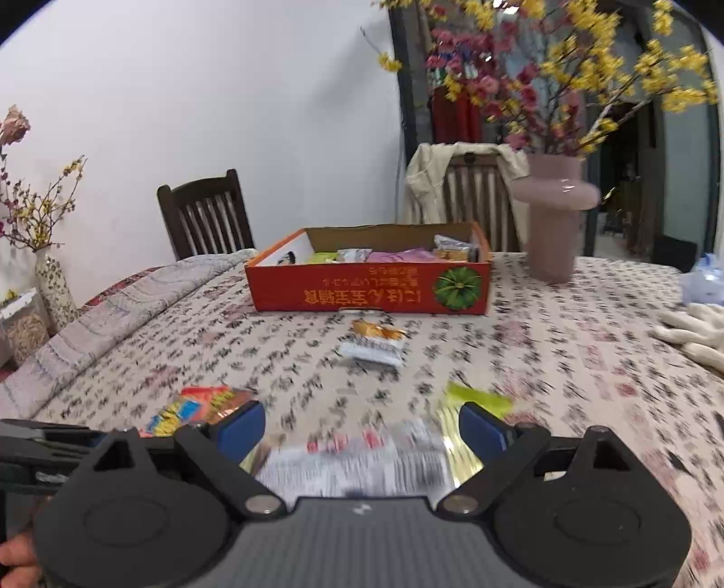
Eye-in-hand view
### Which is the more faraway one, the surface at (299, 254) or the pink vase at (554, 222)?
The surface at (299, 254).

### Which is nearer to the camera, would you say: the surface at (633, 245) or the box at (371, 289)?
The box at (371, 289).

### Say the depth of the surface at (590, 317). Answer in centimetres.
36.4cm.

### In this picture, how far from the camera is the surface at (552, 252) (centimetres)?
44.8cm.

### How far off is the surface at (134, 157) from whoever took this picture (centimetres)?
72.4cm.

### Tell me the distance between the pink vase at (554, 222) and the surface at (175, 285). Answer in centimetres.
68.1cm.

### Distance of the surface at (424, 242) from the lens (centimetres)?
57.9cm.

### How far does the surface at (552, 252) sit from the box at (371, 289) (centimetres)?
28.8cm.

